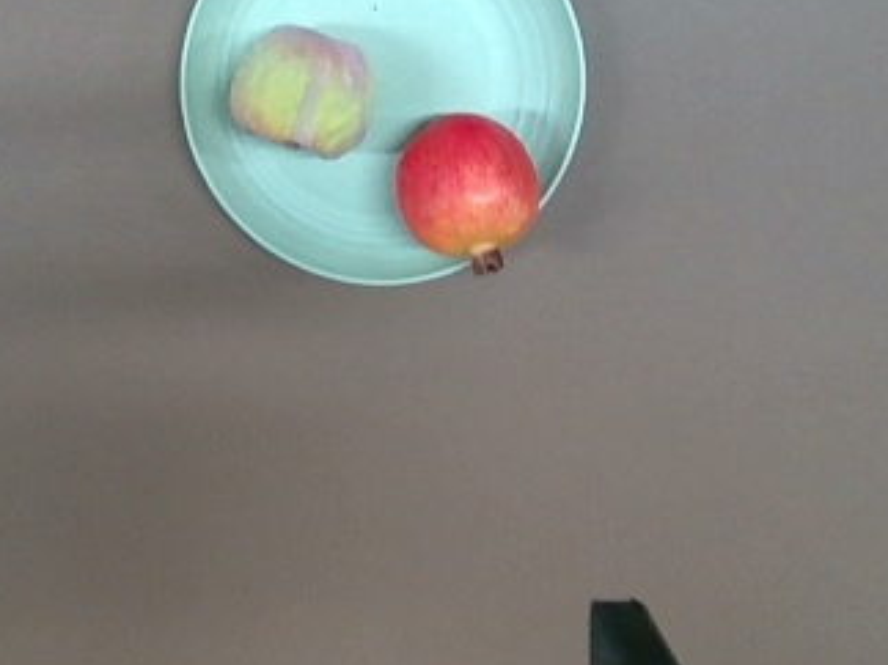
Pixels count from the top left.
(1) L/R offset to the red fruit from the tips (m)?
Solution: 0.076 m right
(2) How far should the fingers shift up or down, in the wrist frame, to be in line with the red fruit (m)?
Solution: 0.045 m up
(3) Going 0.2 m along the direction the fingers point: short of the red fruit still?
Solution: Yes
